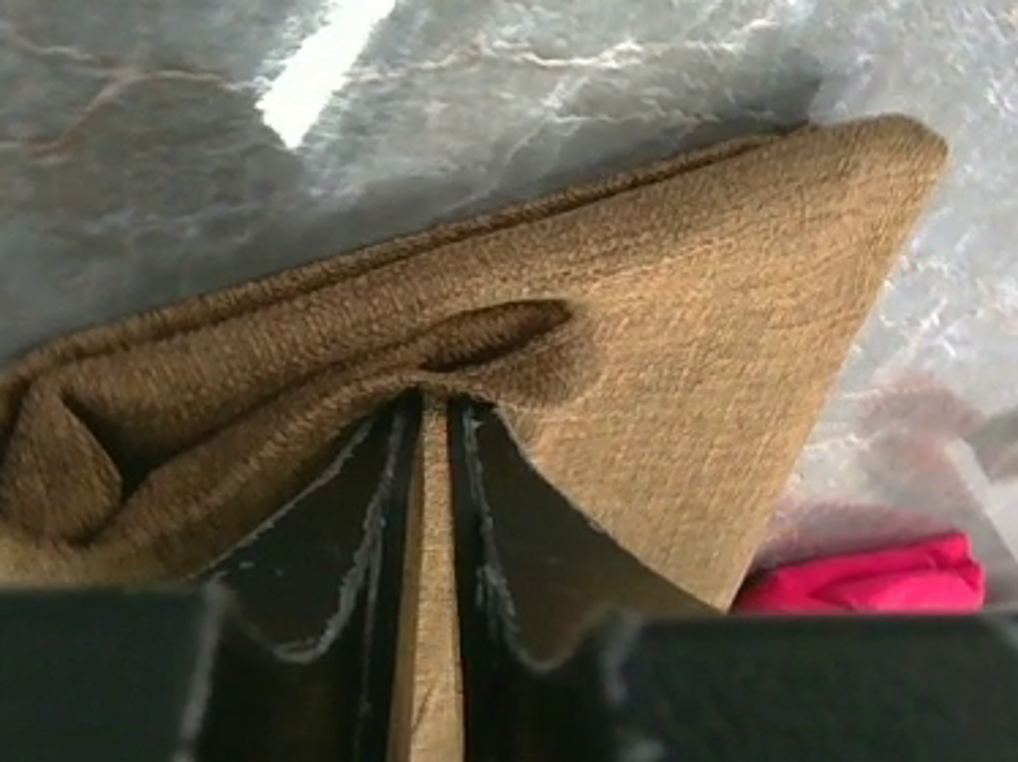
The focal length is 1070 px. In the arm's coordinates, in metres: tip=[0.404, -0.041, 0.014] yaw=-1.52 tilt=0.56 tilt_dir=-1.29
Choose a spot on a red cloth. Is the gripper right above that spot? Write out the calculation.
Red cloth: at (932, 572)
Where the gripper would land: (404, 370)
Error right in the picture ≈ 0.219 m
Error up in the picture ≈ -0.243 m
Picture right, in the arm's axes = (cos(yaw), sin(yaw)) = (cos(-1.52), sin(-1.52)) = (0.051, -0.999)
Picture up, in the arm's axes = (-sin(yaw), cos(yaw)) = (0.999, 0.051)
Move = error right · picture right + error up · picture up = 0.219 · (0.051, -0.999) + (-0.243) · (0.999, 0.051) = (-0.232, -0.231) m
Goal = tip + move = (0.404, -0.041) + (-0.232, -0.231) = (0.172, -0.272) m
Length of the move = √((-0.232)² + (-0.231)²) = 0.327 m
Lined up (within 0.02 m)? 0.327 ≥ 0.02, so no
